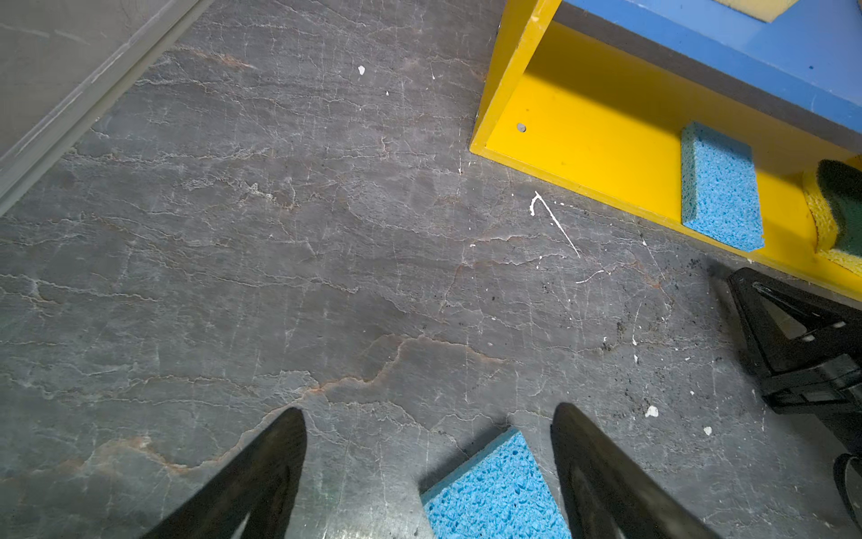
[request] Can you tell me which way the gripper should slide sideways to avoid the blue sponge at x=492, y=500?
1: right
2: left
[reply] 2: left
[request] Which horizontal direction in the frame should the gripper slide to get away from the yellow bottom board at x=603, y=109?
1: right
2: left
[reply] 2: left
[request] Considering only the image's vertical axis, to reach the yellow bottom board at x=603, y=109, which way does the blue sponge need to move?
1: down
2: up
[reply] 2: up
